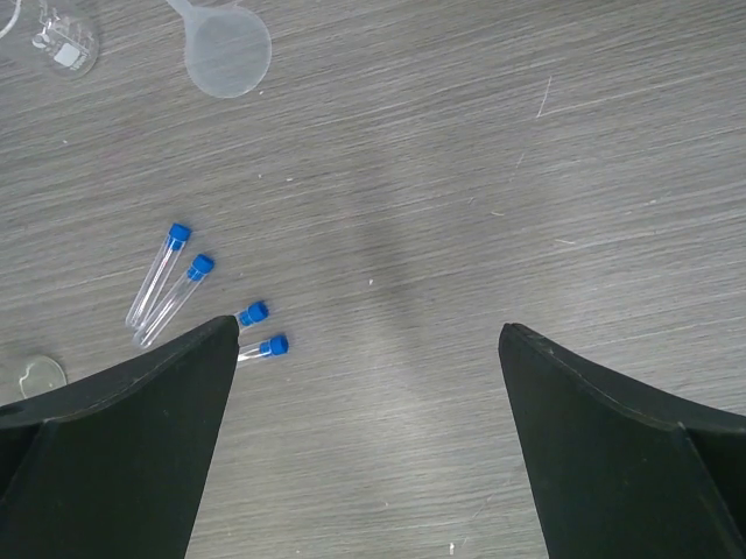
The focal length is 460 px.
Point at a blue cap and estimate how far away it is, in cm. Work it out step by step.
Pixel: (275, 346)
Endpoints: (260, 349), (289, 342)
Size in the image = √((289 - 260)² + (349 - 342)²) = 30 px
Physical size ≈ 2.0 cm
Distance = focal length · physical size / size in the image = 460 · 2.0 / 30 = 30.7 cm
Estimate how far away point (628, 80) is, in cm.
28.9
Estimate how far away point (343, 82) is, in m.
0.31
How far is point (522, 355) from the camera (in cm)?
12.8
